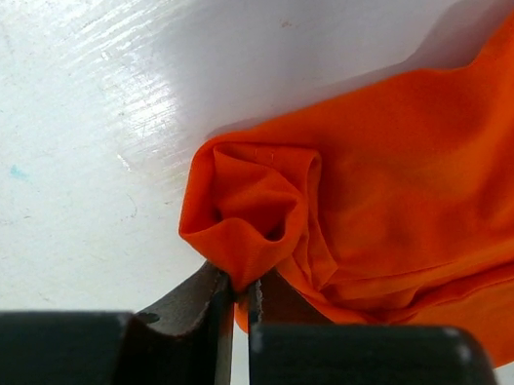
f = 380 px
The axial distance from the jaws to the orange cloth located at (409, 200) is 0.5 in.
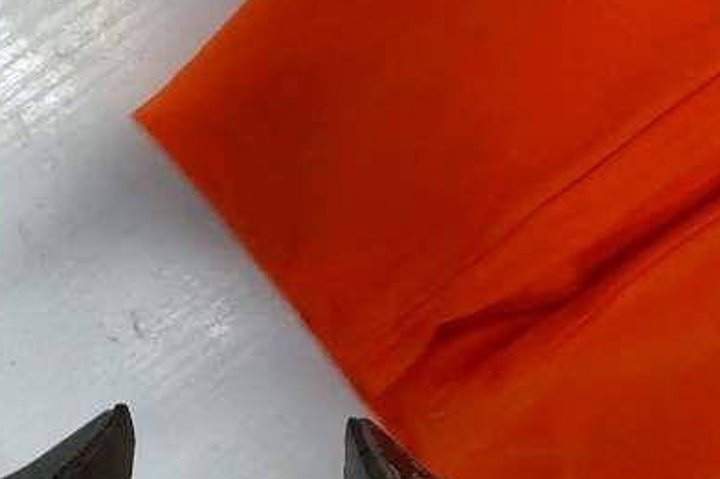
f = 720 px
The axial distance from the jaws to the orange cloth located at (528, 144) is 3.0 in.
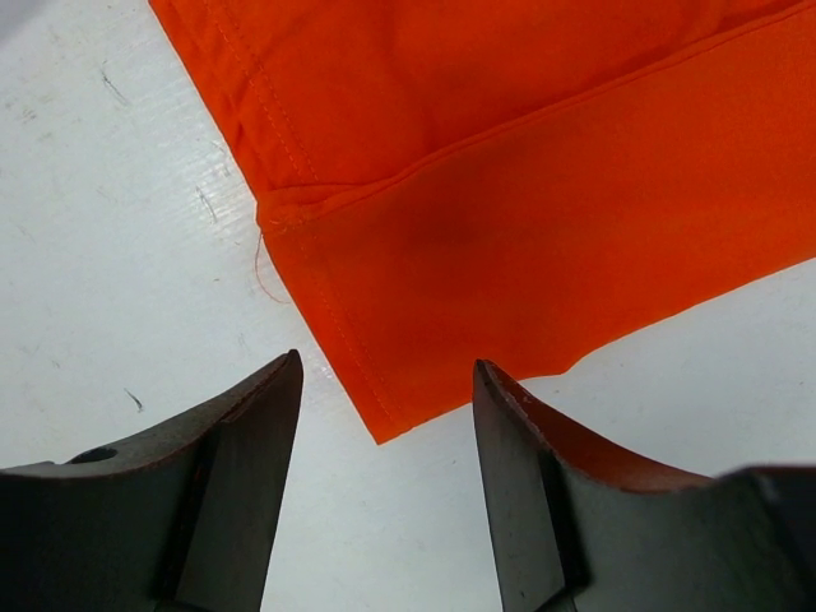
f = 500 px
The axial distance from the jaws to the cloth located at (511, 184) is 3.7 in.
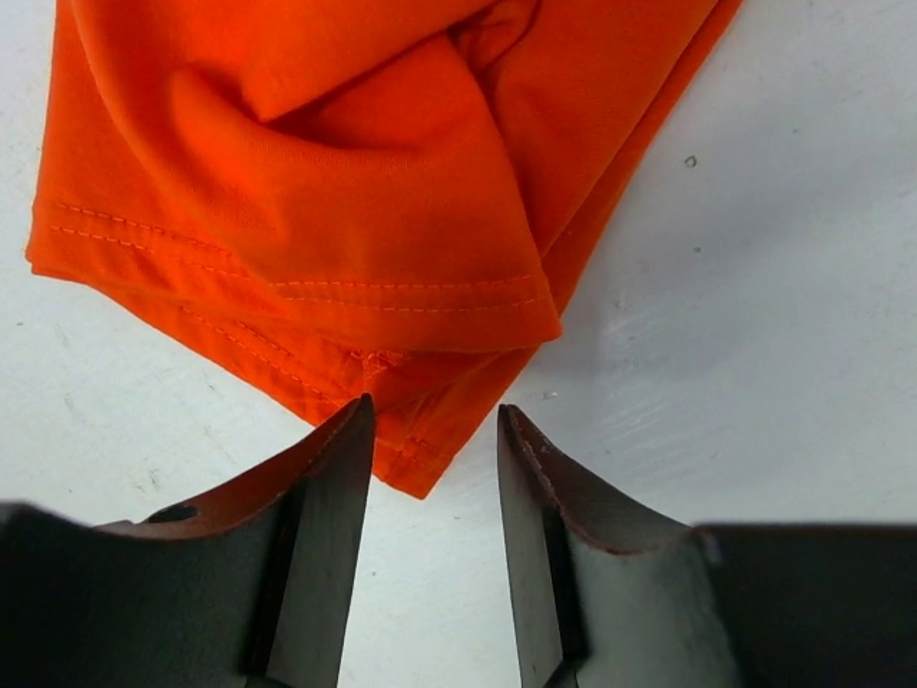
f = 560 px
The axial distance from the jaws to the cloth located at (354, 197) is 0.9 in.
